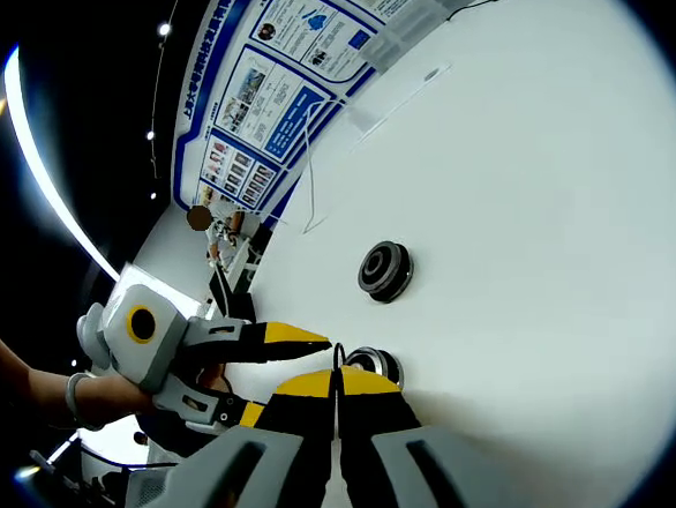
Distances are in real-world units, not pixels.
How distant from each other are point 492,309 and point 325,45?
2.24m

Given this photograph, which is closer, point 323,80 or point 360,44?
point 360,44

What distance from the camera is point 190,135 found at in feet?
8.30

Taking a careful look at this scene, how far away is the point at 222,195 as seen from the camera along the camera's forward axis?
3.44m

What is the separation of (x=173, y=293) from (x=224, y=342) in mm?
4429

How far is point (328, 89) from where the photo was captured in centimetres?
185.9

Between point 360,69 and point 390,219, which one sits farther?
point 360,69

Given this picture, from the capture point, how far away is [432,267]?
0.15 meters

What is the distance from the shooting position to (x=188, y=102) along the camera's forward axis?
2.09 meters

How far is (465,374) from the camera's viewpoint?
9.7cm

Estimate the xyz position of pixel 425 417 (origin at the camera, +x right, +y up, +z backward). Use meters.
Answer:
(0.045, -0.084, -0.100)

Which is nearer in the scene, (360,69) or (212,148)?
(360,69)

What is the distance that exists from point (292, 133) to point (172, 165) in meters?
2.27

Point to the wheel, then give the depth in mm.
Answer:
[377,365], 125 mm

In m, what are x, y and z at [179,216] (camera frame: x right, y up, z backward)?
(-2.992, 0.708, -3.875)

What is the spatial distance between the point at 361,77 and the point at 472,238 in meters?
2.19

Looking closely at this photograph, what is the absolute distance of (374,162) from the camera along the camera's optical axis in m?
0.35

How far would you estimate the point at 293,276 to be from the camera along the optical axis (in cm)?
39.5
